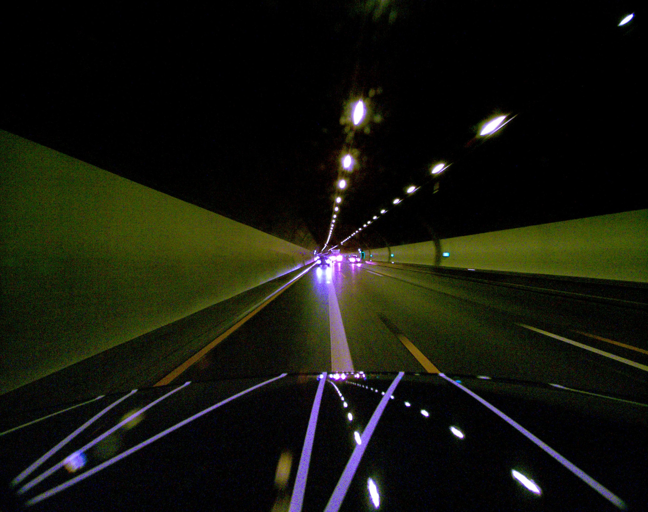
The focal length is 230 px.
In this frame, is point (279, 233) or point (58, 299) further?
point (279, 233)

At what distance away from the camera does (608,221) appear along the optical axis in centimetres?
1023

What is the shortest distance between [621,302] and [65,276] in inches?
456

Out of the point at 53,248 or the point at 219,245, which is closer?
the point at 53,248

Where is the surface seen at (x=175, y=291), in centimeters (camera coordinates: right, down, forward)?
(-372, 82, 566)

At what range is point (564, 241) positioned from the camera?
40.4ft

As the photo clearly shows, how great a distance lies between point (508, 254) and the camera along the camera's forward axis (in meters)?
16.1

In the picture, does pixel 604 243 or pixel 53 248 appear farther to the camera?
pixel 604 243

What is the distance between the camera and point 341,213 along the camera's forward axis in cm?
3396

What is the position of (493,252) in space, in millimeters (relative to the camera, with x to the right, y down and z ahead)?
(13047, -434, 17667)

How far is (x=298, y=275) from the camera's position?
61.7 feet

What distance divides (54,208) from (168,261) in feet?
8.13

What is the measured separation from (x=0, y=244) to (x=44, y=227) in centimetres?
48

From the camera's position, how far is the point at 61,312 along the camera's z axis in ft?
10.6

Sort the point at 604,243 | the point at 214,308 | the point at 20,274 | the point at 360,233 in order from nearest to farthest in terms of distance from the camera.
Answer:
1. the point at 20,274
2. the point at 214,308
3. the point at 604,243
4. the point at 360,233

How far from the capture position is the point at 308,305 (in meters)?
7.85

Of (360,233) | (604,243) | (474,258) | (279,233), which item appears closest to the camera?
(604,243)

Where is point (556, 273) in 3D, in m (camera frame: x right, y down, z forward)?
(12.89, 0.82, 12.71)

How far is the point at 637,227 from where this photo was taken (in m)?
9.33

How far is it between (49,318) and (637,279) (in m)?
17.7

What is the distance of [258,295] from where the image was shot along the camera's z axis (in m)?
9.45

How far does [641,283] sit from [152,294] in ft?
56.0

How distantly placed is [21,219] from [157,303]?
8.53 feet
